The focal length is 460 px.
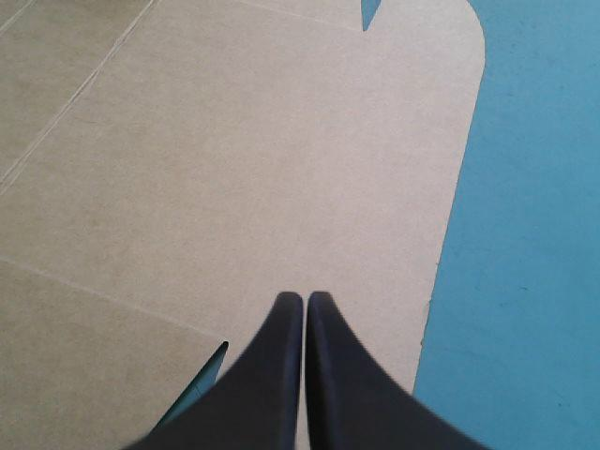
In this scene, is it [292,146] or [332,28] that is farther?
[332,28]

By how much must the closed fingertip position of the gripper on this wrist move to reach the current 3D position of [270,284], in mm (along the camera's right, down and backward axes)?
(-18, 16, -151)

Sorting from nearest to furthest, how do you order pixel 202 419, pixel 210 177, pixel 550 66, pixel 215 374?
1. pixel 202 419
2. pixel 215 374
3. pixel 210 177
4. pixel 550 66

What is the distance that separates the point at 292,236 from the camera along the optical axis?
290 mm

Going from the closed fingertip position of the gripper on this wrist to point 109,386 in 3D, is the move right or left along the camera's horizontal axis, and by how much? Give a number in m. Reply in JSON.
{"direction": "left", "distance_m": 0.099}

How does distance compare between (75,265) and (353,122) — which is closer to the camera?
(75,265)

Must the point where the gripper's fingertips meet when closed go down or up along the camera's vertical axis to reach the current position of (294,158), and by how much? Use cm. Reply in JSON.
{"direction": "up", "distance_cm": 6.3}

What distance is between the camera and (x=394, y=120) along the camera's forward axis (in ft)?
1.120

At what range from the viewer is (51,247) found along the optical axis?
0.281 m

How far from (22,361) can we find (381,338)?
192mm

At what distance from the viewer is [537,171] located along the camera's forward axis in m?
0.322

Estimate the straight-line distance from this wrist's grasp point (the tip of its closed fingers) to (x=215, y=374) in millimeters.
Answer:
144

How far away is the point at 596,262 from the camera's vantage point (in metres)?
0.288

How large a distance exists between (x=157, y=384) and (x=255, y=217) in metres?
0.111

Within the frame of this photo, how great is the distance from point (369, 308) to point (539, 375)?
0.096 m

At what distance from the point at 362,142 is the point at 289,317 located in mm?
243

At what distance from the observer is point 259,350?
8.9 cm

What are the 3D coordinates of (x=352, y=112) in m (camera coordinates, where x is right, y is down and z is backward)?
(0.040, -0.067, -0.344)

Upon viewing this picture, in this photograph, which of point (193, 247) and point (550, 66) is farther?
point (550, 66)

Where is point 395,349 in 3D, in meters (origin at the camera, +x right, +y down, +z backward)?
(0.053, 0.081, -0.257)

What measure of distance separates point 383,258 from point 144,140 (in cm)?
18.2

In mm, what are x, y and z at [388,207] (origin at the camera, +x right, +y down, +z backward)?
(59, 3, -303)

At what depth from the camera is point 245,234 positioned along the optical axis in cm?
28.9

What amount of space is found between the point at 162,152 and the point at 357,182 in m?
0.135

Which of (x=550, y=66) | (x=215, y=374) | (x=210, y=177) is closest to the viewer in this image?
(x=215, y=374)

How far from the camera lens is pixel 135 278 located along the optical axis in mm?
272

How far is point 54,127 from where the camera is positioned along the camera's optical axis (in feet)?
1.074
